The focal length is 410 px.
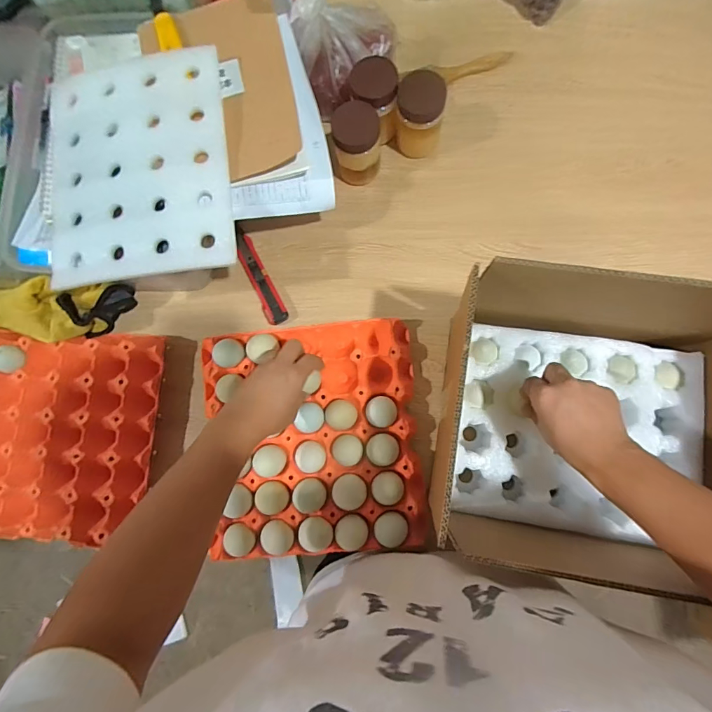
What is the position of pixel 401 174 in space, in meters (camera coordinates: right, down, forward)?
(0.068, -0.269, 0.605)

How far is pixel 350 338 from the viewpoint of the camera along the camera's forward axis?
55.1cm

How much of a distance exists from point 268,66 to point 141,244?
269 mm

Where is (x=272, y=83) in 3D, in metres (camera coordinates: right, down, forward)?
(-0.103, -0.334, 0.499)

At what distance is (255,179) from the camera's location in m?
0.490

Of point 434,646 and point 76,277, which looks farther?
point 76,277

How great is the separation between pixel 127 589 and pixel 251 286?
1.344ft

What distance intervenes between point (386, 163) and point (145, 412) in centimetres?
49.3

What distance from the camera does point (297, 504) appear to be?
0.501 m

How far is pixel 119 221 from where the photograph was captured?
475 mm

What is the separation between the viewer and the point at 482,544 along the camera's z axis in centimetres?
46.2

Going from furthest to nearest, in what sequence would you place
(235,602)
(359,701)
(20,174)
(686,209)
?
(235,602) → (686,209) → (20,174) → (359,701)

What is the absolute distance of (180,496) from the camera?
0.341m

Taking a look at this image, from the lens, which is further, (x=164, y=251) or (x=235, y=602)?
(x=235, y=602)

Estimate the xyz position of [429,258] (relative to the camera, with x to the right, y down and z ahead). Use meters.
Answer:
(0.106, -0.139, 0.581)

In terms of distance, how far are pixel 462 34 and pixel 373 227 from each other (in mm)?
338

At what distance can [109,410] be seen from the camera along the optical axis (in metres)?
0.543

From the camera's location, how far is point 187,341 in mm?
586

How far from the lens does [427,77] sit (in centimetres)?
51.5

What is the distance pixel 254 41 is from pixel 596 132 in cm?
48.3

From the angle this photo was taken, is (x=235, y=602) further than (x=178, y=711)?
Yes

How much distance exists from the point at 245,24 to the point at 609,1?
21.40 inches

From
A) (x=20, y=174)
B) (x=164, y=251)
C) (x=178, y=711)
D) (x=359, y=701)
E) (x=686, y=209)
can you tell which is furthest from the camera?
(x=686, y=209)
